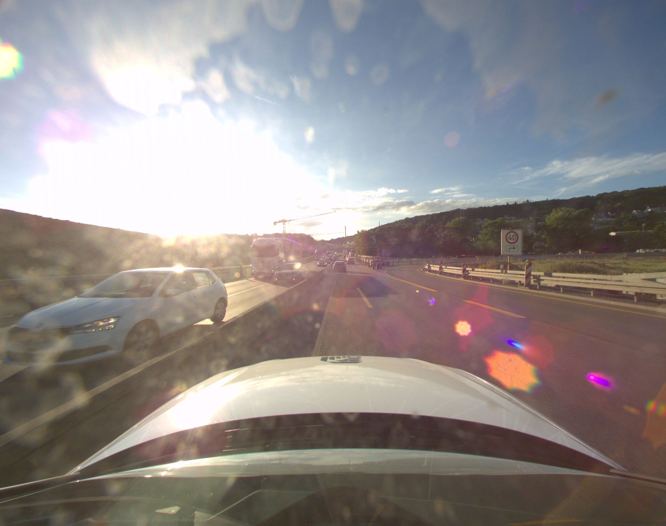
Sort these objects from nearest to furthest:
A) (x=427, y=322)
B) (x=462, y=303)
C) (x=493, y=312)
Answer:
(x=427, y=322), (x=493, y=312), (x=462, y=303)

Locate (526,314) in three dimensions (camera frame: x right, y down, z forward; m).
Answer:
(5.27, 1.46, 6.95)

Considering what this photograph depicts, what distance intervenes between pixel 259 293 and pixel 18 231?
15928 millimetres

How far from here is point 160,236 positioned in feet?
102

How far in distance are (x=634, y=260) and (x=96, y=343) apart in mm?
83609

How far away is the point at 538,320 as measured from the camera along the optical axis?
6.18m

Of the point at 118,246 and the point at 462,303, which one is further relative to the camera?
the point at 118,246

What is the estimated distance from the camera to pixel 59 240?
1713cm

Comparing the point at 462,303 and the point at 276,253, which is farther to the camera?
the point at 276,253

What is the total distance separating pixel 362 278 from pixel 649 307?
16404 millimetres

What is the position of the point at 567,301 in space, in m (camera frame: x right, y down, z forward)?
(8.44, 1.43, 9.13)

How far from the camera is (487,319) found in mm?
6475

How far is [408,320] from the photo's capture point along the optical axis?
644cm

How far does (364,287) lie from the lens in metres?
14.8

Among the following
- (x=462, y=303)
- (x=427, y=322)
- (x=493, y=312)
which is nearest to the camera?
(x=427, y=322)

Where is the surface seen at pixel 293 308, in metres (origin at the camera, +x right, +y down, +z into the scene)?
(-1.47, 1.55, 8.33)

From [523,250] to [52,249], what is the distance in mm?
29219

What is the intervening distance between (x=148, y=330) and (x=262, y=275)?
64.3 feet

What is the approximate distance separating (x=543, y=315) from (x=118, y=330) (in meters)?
9.68

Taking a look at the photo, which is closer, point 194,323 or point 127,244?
point 194,323

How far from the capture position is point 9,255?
1299cm

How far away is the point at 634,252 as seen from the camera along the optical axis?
68708 millimetres

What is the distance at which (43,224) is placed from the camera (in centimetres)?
1762
